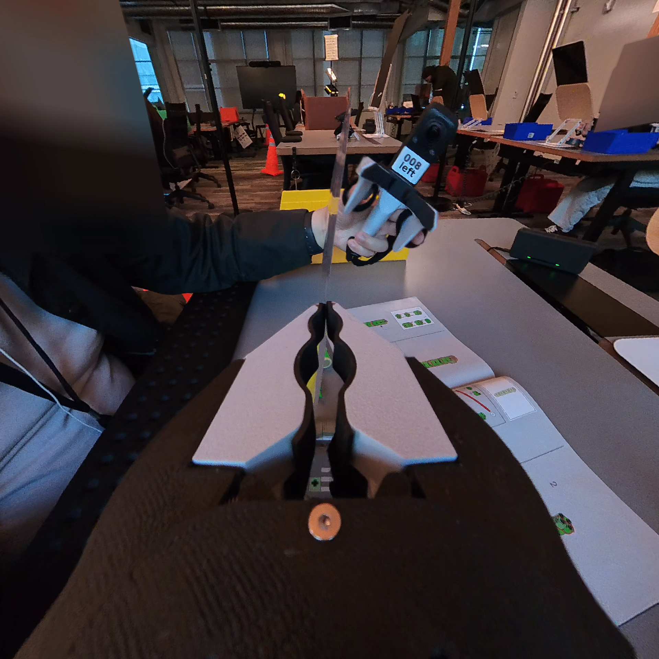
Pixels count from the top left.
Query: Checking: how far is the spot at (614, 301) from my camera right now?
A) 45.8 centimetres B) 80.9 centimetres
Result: A)
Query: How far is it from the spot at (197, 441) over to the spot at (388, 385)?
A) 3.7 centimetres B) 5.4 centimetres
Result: B)
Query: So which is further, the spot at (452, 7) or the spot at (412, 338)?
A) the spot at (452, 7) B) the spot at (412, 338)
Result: A)
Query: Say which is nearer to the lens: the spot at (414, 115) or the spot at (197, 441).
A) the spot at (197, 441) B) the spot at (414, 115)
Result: A)
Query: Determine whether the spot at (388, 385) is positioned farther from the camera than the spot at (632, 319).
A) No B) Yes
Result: A)
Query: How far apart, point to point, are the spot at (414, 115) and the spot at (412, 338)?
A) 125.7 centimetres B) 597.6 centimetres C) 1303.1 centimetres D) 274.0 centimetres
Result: B)
